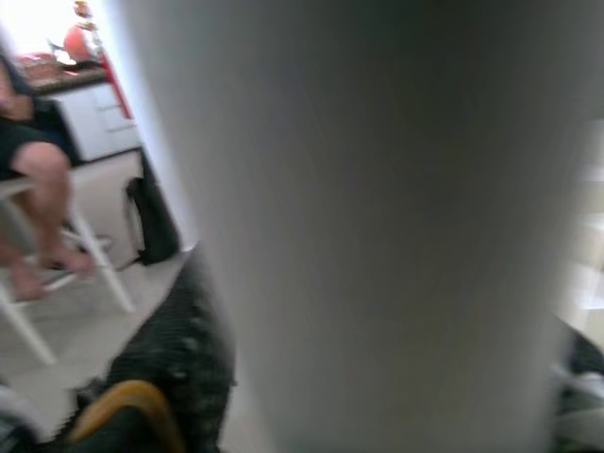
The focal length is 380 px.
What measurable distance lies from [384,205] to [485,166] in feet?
0.045

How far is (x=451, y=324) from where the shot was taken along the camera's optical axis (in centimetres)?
6.0

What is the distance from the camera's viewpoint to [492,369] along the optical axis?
0.220 ft

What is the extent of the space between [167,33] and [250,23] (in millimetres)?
16

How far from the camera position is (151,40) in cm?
7.2

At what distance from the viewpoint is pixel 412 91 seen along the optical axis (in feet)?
0.151

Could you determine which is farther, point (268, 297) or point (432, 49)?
point (268, 297)

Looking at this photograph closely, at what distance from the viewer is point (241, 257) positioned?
0.064 metres

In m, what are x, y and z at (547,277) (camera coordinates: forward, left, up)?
(0.061, -0.039, -0.009)

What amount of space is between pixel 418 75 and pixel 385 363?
0.047 meters

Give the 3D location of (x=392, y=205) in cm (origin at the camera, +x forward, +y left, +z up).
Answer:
(5.2, -1.2, 0.2)

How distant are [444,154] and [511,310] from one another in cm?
3.0

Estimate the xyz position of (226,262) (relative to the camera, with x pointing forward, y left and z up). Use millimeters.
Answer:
(66, 13, -7)

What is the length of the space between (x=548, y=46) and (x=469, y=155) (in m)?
0.031

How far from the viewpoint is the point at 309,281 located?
6.1 centimetres

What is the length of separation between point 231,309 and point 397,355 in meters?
0.030

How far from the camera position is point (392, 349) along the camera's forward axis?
64mm

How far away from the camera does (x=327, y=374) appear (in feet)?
0.230

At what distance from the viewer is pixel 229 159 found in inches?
2.16

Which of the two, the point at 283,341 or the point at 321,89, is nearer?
the point at 321,89
